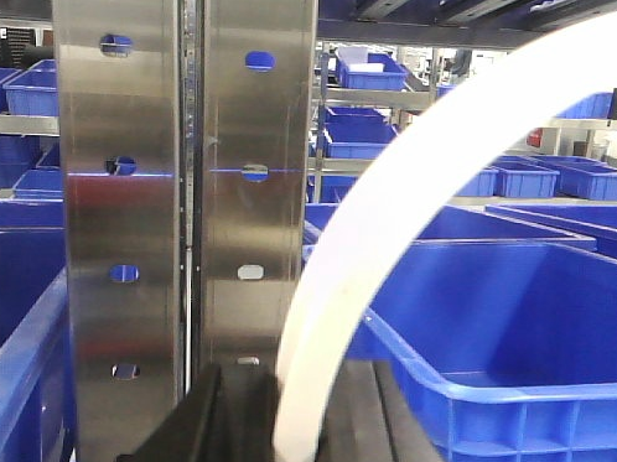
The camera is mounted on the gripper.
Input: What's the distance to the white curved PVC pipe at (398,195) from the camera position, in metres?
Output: Approximately 0.091 metres.
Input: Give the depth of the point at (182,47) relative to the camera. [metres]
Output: Maybe 0.275 metres.
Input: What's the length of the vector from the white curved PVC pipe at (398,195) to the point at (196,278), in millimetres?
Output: About 189 millimetres apart.
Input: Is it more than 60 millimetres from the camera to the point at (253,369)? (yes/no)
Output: yes
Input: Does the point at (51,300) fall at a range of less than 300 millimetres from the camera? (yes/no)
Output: no
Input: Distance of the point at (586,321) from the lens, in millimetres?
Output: The point at (586,321) sits about 649 millimetres away.
